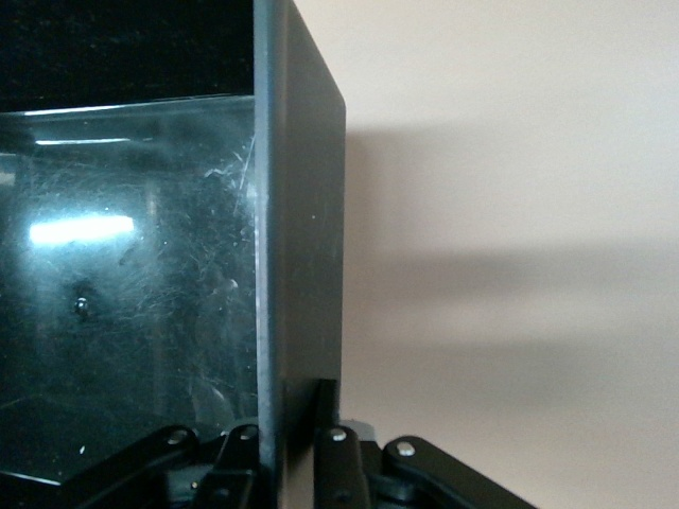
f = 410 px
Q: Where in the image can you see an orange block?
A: I can't tell, because I don't see any orange block.
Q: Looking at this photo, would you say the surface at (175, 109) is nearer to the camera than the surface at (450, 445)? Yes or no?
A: yes
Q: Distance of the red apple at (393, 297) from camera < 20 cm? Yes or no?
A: I don't see any red apple in this image.
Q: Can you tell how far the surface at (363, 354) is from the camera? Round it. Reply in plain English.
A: The distance from the camera to the surface at (363, 354) comes out to 28 cm.
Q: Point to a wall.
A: (300, 232)
